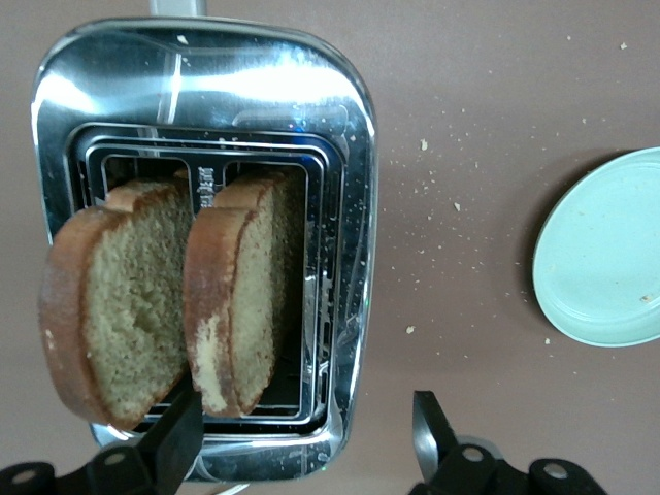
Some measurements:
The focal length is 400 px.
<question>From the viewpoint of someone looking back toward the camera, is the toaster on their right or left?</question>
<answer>right</answer>
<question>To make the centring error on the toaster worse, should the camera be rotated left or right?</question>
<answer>right</answer>
